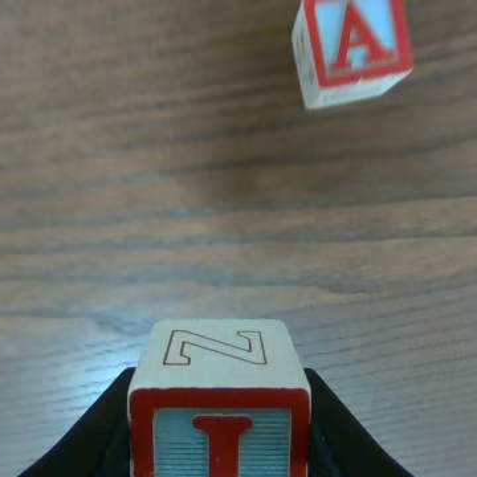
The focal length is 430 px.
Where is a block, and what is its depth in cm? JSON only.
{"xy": [219, 396], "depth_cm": 7.0}
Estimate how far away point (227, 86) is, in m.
0.16
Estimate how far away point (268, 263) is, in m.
0.17
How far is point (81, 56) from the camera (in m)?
0.17
